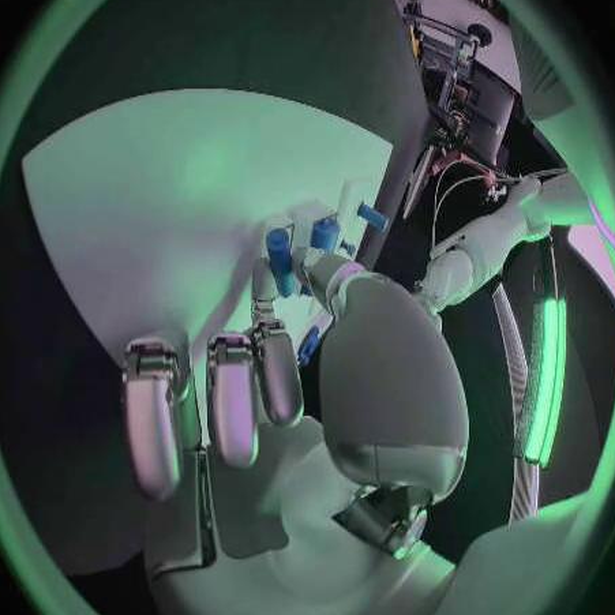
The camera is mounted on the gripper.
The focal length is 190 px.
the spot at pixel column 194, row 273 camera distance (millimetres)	93
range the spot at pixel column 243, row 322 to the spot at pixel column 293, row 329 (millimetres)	122
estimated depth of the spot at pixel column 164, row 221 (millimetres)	66
